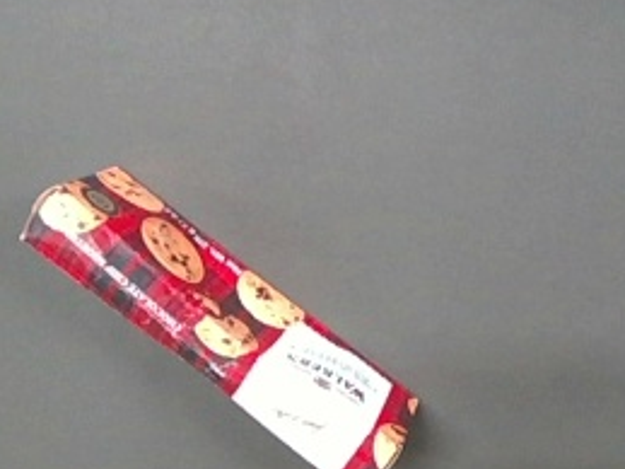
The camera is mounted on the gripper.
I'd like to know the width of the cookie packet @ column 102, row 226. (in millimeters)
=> Somewhere near 64 mm.
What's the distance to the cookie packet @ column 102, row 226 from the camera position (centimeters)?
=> Approximately 50.2 cm.
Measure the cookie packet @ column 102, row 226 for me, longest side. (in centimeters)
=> around 25.0 cm
